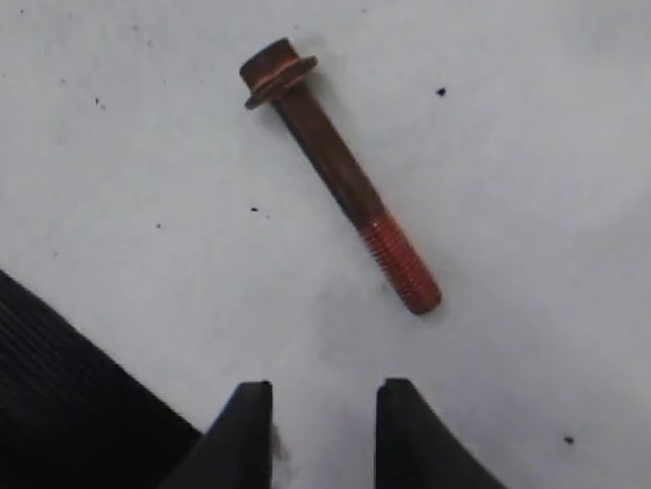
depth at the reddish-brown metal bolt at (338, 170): 6.1 inches
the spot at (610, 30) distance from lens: 6.0 inches
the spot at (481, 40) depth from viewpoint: 6.2 inches
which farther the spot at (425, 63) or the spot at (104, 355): the spot at (104, 355)
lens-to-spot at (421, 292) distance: 6.3 inches
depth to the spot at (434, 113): 6.4 inches
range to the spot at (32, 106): 6.9 inches
